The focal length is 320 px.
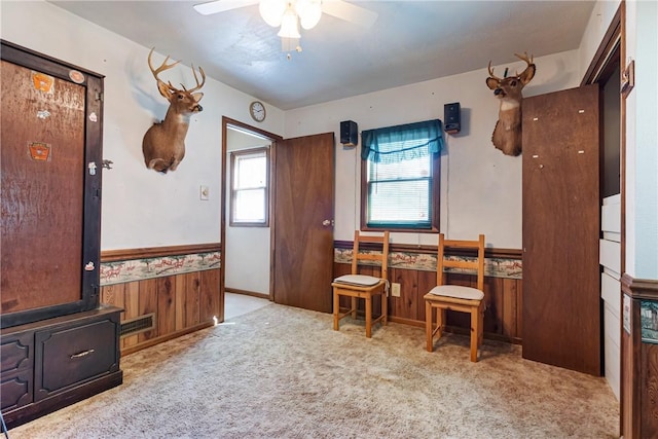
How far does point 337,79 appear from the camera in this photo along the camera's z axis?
3322mm

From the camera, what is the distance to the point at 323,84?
11.3ft

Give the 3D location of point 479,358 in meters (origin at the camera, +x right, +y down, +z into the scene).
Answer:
(1.19, 1.09, 2.55)

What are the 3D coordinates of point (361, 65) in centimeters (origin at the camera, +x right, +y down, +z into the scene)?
(30, -143, 300)

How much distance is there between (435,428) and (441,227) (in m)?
1.94

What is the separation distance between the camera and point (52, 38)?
7.23 ft

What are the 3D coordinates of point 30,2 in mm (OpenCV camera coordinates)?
(-1931, -1403, 2094)

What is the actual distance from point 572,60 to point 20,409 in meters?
4.43

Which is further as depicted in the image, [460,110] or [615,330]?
[460,110]

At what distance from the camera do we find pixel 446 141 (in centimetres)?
323

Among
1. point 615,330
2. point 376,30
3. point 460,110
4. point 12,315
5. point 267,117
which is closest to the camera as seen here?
point 12,315

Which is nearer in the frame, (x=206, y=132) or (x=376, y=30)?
(x=376, y=30)

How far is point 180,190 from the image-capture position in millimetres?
3021

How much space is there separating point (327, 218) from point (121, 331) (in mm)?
2257

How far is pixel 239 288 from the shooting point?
4.85 m

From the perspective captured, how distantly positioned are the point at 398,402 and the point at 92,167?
2355 mm

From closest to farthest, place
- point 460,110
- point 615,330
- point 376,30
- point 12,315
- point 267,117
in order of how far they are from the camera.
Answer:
point 12,315 → point 615,330 → point 376,30 → point 460,110 → point 267,117

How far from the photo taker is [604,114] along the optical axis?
2.30 m

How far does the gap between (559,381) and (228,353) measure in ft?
7.85

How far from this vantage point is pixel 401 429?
5.47 ft

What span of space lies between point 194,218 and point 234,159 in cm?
201

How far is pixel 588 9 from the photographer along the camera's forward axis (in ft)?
7.14
